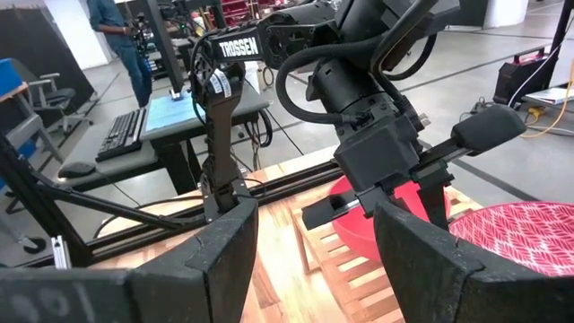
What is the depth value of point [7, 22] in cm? 351.5
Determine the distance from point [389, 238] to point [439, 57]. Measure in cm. 498.7
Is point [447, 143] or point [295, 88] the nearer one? point [447, 143]
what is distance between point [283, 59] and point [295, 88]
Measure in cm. 404.8
